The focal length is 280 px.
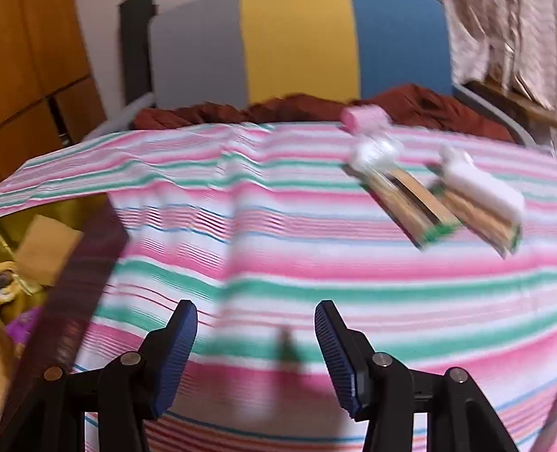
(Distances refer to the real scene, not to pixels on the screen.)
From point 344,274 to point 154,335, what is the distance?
5.65 inches

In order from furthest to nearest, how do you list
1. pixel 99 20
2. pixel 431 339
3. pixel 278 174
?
1. pixel 99 20
2. pixel 278 174
3. pixel 431 339

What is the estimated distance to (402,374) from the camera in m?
0.068

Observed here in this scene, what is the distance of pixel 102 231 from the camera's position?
196mm

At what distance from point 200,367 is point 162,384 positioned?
0.096 metres

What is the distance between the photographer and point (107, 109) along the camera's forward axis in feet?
3.964

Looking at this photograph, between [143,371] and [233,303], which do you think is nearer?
[143,371]

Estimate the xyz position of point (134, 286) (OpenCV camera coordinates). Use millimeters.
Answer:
(-111, 47, 188)

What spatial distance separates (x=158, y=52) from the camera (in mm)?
817

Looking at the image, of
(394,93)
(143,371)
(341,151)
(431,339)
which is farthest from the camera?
(394,93)

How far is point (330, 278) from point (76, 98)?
4.663ft

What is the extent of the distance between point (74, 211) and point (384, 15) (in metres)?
1.023

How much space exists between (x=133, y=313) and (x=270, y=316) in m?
0.098

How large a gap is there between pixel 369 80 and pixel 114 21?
47.51 inches

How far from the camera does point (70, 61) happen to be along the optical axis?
0.857 metres

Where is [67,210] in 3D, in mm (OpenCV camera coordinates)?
(-229, -19, 234)

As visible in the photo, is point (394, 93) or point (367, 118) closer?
point (367, 118)

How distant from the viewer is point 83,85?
0.989 meters

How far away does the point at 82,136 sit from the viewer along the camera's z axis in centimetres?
103.7

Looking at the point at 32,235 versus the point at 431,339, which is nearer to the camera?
the point at 431,339

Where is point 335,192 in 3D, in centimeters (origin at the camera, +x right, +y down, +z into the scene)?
(5.7, -3.4, 27.2)

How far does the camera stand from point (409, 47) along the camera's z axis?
28.52 inches

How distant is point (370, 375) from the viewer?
0.072 meters
